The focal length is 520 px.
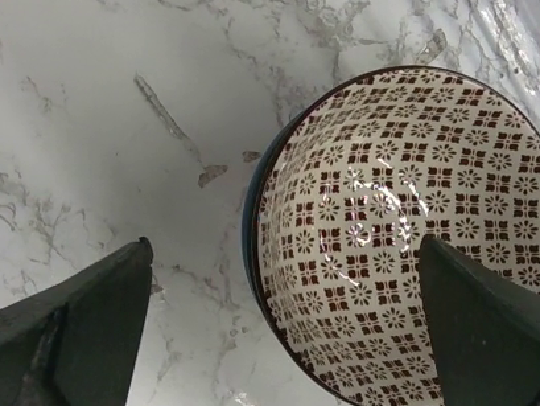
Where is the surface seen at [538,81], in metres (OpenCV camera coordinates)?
(0.143, -0.065, 0.268)

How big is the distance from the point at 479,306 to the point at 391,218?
12.1 cm

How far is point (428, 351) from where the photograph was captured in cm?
19.7

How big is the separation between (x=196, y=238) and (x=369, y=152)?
92 mm

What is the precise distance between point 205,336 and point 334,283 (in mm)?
76

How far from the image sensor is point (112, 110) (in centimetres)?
24.1

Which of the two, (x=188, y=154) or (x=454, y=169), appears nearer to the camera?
(x=454, y=169)

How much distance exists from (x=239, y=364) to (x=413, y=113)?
14.7cm

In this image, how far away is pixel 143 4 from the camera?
0.239 metres

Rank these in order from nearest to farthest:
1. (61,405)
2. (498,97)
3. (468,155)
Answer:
(61,405), (498,97), (468,155)

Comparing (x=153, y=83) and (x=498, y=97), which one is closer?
(x=498, y=97)

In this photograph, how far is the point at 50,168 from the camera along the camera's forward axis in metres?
0.239

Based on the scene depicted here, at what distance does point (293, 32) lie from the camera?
0.249m

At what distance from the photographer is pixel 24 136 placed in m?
0.236

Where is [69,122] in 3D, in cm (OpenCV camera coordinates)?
(-9.2, -3.7, 23.8)

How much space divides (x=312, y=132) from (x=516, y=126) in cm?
7.4

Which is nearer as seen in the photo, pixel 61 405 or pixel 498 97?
pixel 61 405

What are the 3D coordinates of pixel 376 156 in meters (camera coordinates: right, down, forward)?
(0.045, -0.019, 0.215)

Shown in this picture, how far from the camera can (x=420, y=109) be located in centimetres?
18.9

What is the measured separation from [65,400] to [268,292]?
0.266ft

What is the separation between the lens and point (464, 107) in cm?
18.3

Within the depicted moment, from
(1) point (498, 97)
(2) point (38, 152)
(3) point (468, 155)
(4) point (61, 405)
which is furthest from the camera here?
(2) point (38, 152)

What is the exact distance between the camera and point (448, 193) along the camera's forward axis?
21.7 centimetres
